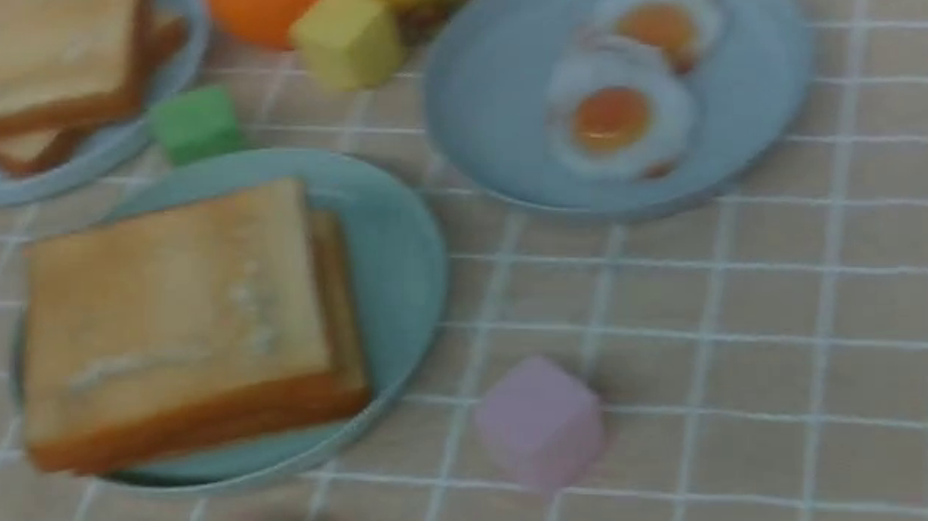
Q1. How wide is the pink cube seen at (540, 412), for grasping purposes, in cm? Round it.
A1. About 5 centimeters

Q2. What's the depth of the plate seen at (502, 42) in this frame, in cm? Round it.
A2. About 67 centimeters

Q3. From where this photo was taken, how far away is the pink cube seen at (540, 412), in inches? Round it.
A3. About 20 inches

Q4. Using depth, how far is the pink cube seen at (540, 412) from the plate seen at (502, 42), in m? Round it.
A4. About 0.26 meters

